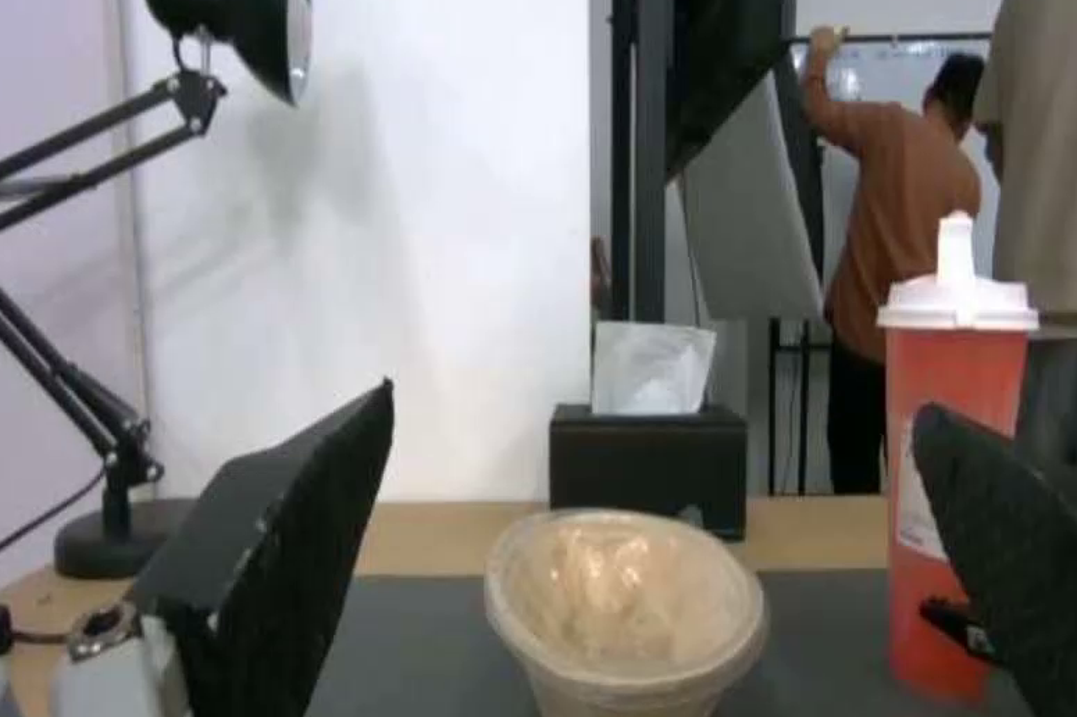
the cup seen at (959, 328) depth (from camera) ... 36.9 cm
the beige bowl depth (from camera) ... 43.7 cm
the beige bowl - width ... 15.9 cm
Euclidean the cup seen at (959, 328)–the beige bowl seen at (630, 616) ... 23.2 cm
